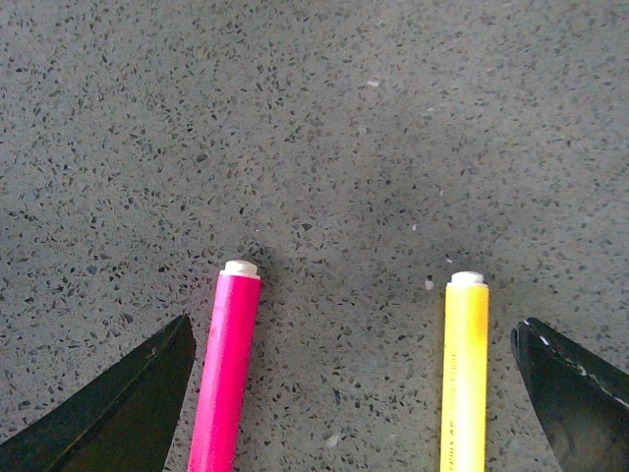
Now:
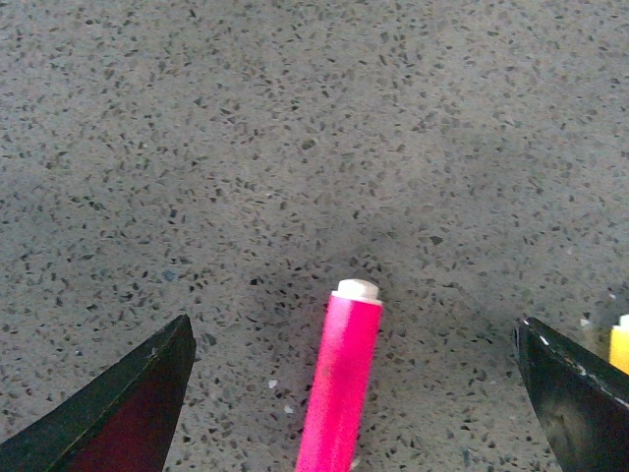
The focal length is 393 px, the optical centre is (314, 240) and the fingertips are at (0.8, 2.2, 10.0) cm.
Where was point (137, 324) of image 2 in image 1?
[67, 310]
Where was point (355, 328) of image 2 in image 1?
[237, 299]
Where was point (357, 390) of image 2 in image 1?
[241, 351]
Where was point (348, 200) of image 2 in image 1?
[235, 199]
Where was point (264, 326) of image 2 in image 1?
[171, 304]
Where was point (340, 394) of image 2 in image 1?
[228, 355]
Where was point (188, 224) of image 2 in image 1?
[106, 227]
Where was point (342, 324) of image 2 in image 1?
[227, 297]
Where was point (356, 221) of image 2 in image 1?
[241, 216]
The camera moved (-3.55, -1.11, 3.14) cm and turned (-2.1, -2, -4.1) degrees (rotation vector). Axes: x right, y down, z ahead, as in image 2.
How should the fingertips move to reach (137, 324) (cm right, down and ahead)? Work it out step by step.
Same point in image 1: (67, 310)
Lens distortion: small
With the camera's turn undone = (67, 310) rotated by (2.1, 2, 4.1) degrees = (83, 277)
Disparity in x = 83 - 137 = -54 px
Pixels from centre = 83 - 314 = -231 px
Depth = (focal length * move right - pixels from centre * move ahead) / disparity = (393 * (-3.55) - (-231) * 3.14) / (-54) = (-1395.15 - (-725.34)) / (-54) = -669.81 / (-54) = 12.4 cm
Right of the camera = (x - centre x) * depth / focal length = (137 - 314) * 12.4 / 393 = -5.6 cm
Down from the camera = (y - centre y) * depth / focal length = (324 - 240) * 12.4 / 393 = 2.7 cm
From the fingertips = (right, down, depth) - fingertips = (-5.6, 2.7, 12.4) - (0.8, 2.2, 10.0) = (-6.4, 0.5, 2.4) cm
Is that point where the fingertips would close? no
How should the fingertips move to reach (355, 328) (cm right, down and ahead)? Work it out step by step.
Same point in image 1: (237, 299)
Lens distortion: small
With the camera's turn undone = (237, 299) rotated by (2.1, 2, 4.1) degrees = (248, 279)
Disparity in x = 248 - 355 = -107 px
Pixels from centre = 248 - 314 = -66 px
Depth = (focal length * move right - pixels from centre * move ahead) / disparity = (393 * (-3.55) - (-66) * 3.14) / (-107) = (-1395.15 - (-207.24)) / (-107) = -1187.91 / (-107) = 11.1 cm
Right of the camera = (x - centre x) * depth / focal length = (355 - 314) * 11.1 / 393 = 1.2 cm
Down from the camera = (y - centre y) * depth / focal length = (328 - 240) * 11.1 / 393 = 2.5 cm
From the fingertips = (right, down, depth) - fingertips = (1.2, 2.5, 11.1) - (0.8, 2.2, 10.0) = (0.4, 0.3, 1.1) cm
Is that point where the fingertips would close? maybe
